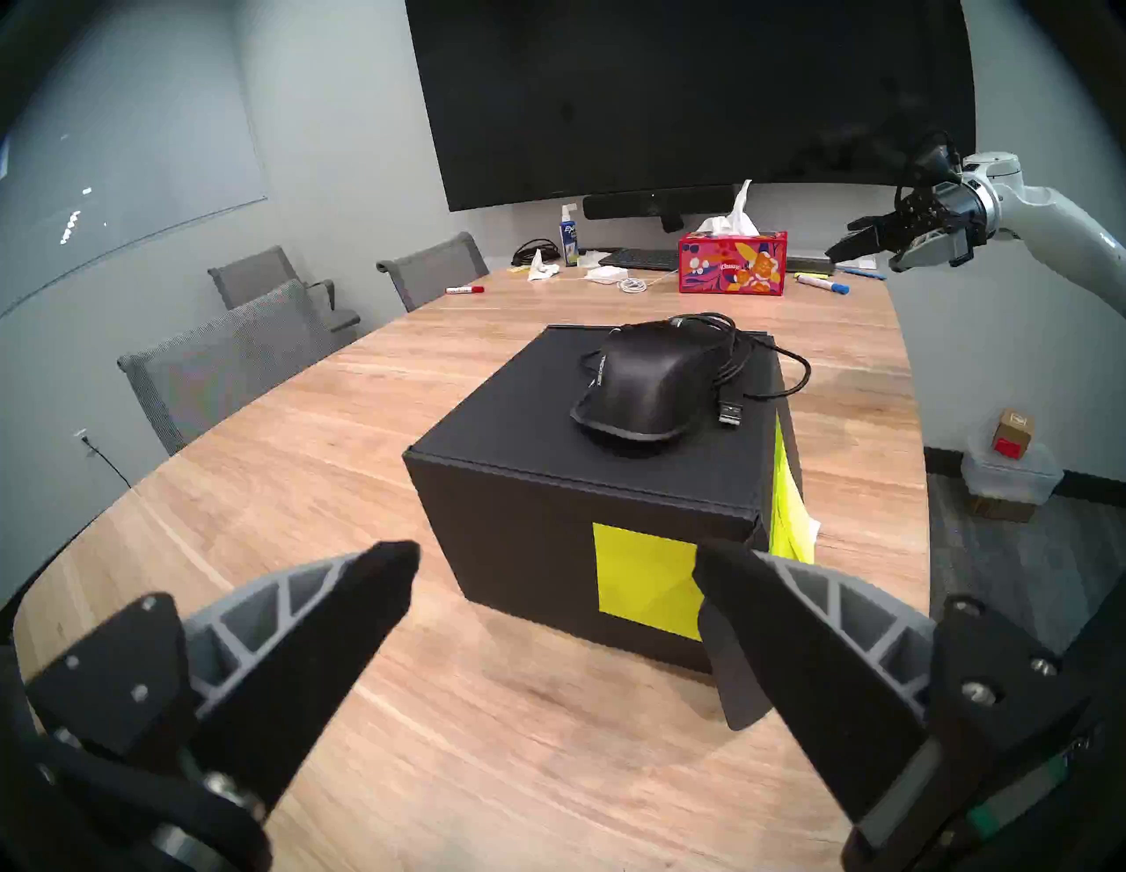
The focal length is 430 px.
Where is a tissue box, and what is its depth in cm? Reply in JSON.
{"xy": [731, 267], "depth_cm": 89.2}
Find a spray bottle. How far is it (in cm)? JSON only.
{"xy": [568, 237], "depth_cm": 132.9}
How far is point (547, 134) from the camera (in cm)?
126.5
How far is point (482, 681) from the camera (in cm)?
29.0
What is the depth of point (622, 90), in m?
1.107
